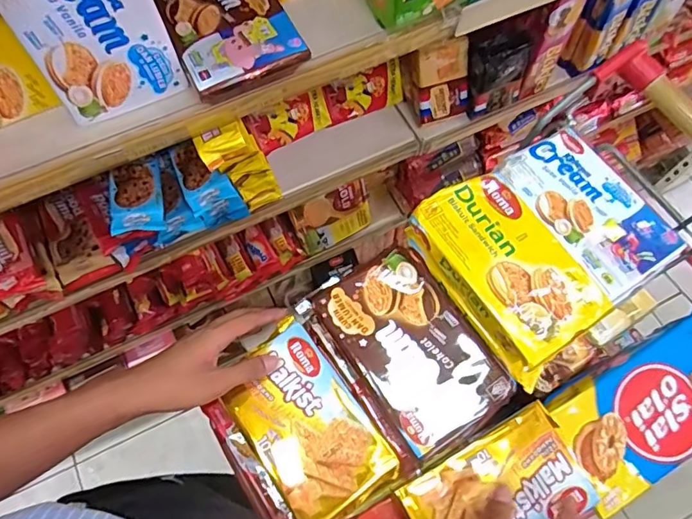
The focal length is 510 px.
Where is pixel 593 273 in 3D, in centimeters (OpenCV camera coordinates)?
(26.0, 1.5, 53.3)

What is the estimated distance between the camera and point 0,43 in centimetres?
48.5

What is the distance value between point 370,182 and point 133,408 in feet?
2.29

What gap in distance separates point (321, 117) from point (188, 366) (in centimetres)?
52.5

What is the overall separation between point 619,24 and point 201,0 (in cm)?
66.6

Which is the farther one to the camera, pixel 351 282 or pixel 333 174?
pixel 333 174

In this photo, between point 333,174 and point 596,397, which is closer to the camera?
point 596,397

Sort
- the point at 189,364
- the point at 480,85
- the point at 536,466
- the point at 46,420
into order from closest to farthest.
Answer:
the point at 46,420, the point at 189,364, the point at 536,466, the point at 480,85

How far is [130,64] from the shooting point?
1.652 ft

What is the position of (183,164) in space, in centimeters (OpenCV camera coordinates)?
(-21.6, -12.7, 67.3)

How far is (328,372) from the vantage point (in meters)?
0.49

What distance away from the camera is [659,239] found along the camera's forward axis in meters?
0.56

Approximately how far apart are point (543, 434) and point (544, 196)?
0.25 meters

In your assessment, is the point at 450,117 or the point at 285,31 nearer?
the point at 285,31

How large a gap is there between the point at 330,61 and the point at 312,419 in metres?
0.38

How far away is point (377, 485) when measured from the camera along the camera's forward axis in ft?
1.53

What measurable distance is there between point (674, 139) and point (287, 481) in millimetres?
1448

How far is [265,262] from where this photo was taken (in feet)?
3.06

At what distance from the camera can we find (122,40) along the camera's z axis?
0.48 meters

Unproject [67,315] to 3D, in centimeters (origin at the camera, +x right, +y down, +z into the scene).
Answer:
(-48.0, 9.7, 87.1)

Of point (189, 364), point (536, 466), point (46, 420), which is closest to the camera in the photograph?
point (46, 420)

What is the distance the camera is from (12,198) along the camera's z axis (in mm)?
500

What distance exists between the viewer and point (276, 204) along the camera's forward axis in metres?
0.77
